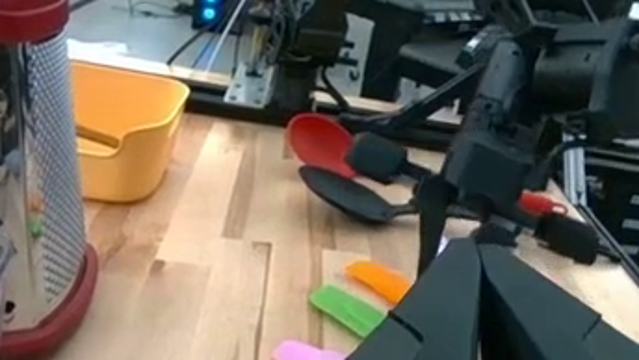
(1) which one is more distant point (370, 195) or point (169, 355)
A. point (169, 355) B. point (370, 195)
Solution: B. point (370, 195)
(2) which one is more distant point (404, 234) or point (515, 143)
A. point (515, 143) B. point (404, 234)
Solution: B. point (404, 234)
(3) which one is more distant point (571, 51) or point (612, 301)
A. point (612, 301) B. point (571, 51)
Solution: A. point (612, 301)
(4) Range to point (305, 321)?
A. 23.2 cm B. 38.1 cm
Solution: B. 38.1 cm
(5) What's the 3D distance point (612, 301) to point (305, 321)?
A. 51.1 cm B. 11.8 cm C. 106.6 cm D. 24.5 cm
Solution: D. 24.5 cm
